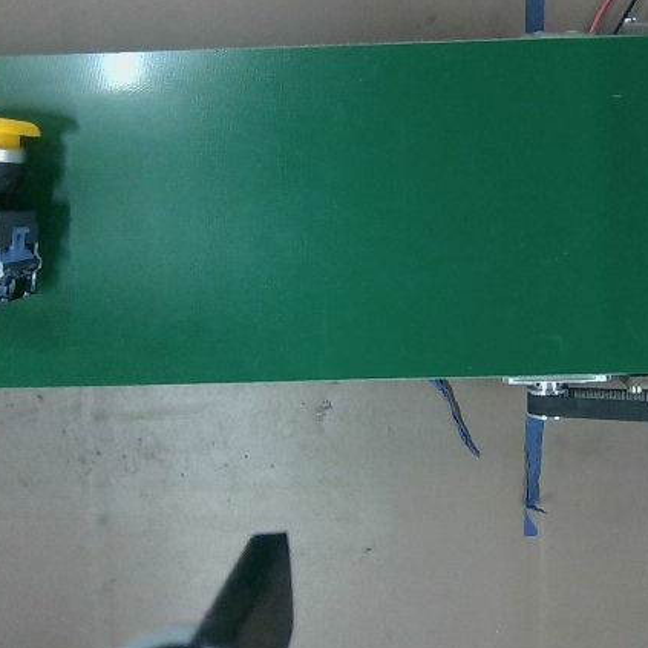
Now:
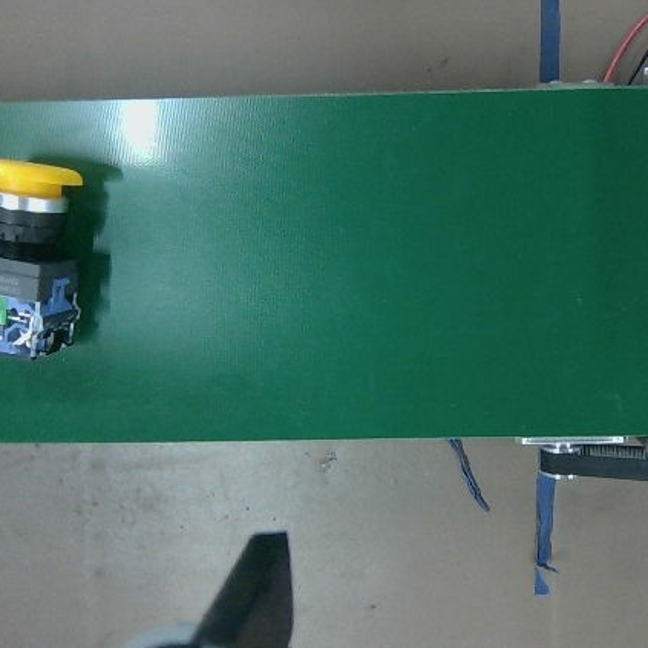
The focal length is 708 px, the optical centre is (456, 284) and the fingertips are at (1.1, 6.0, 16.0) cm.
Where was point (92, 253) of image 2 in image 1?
[52, 204]
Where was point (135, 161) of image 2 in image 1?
[97, 114]
